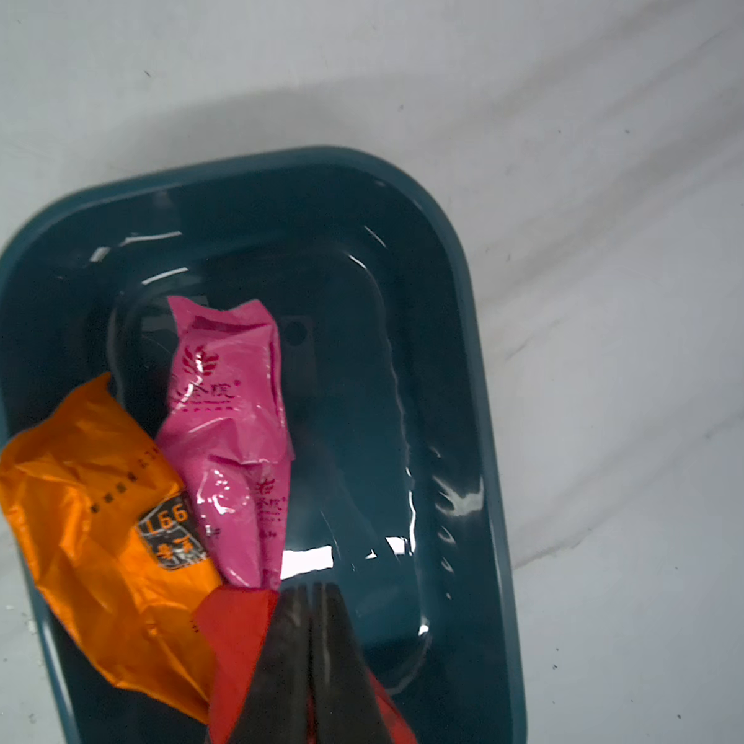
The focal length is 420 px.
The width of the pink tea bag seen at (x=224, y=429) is 4.7 cm.
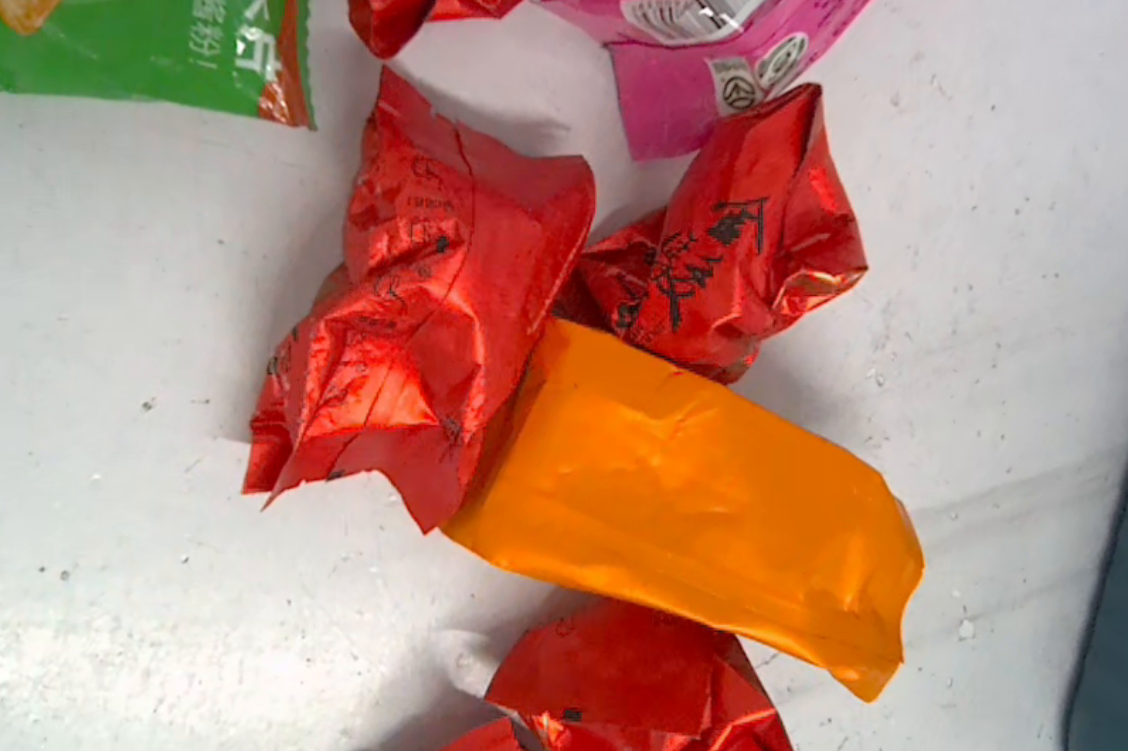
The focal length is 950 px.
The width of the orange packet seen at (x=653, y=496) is 4.8 cm.
